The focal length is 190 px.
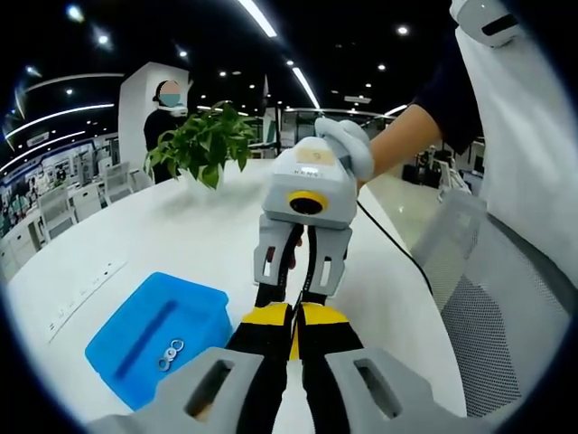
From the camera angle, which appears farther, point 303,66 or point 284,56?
point 303,66

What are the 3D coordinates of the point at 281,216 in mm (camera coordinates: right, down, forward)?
(-10, -1, 159)

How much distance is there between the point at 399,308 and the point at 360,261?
122 millimetres

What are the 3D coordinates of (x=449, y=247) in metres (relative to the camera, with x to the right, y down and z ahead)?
(0.299, 0.057, 0.272)

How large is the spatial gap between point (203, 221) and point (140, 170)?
2729 millimetres

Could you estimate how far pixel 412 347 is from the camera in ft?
0.507

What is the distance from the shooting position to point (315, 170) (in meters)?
0.114

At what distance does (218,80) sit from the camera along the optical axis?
3.443m

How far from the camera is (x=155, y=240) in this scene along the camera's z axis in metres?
0.368

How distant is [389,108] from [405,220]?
14.165 ft

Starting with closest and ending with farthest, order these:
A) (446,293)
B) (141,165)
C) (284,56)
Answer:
(446,293), (141,165), (284,56)

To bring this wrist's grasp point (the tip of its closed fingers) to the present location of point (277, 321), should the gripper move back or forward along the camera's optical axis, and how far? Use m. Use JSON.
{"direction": "back", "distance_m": 0.029}

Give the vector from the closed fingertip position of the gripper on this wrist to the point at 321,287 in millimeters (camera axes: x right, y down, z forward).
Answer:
(20, 0, 35)

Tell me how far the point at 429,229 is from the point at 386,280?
15.5 centimetres

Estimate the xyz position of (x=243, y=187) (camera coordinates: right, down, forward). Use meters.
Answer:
(-0.212, -0.128, 0.789)

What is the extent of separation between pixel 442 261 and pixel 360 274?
0.177 meters

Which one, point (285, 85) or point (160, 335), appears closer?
point (160, 335)

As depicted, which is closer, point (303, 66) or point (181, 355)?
point (181, 355)

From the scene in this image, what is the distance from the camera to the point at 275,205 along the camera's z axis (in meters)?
0.142

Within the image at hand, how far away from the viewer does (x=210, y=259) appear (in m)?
0.322

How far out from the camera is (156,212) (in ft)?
1.735

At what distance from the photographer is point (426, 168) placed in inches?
168.82

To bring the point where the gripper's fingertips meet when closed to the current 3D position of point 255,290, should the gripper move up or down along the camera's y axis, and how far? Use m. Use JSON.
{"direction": "down", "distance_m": 0.047}

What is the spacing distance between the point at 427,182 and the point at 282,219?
5.722 metres

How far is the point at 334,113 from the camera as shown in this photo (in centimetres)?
504.0

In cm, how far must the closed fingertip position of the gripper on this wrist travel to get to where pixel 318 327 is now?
4.0

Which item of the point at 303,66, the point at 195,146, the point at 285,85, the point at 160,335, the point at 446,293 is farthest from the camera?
the point at 285,85
